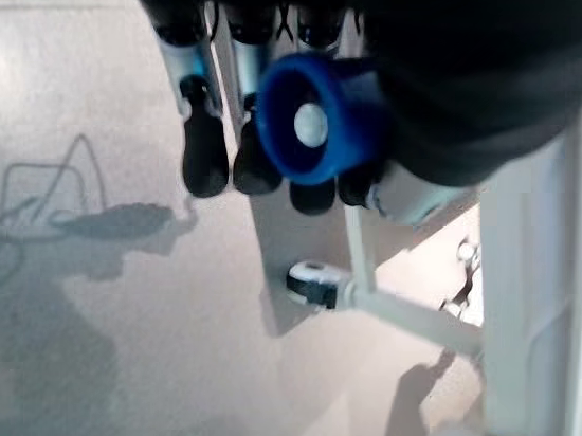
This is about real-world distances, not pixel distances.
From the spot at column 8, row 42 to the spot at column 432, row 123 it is 541 mm.
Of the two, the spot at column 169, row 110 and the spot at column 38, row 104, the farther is the spot at column 169, row 110.
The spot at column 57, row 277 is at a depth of 456 mm.
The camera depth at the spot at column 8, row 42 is 414 mm.
